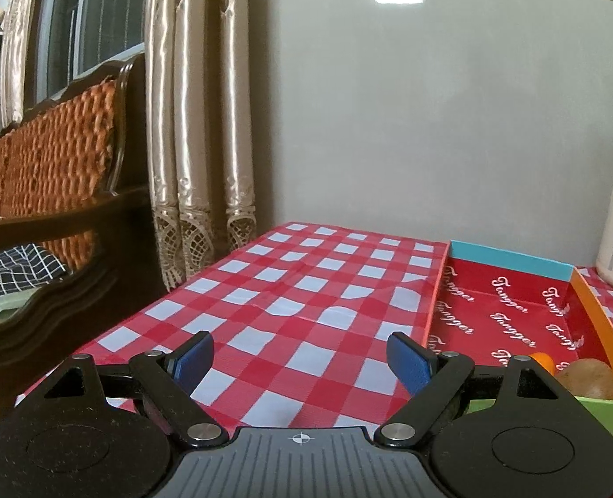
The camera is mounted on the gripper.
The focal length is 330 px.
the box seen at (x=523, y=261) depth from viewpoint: 32.2 cm
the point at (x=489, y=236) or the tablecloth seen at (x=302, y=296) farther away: The point at (x=489, y=236)
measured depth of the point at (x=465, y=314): 31.2 cm
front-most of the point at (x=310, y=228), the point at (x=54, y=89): The point at (x=310, y=228)
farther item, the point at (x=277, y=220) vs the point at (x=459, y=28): The point at (x=277, y=220)
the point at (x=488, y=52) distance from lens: 42.9 cm
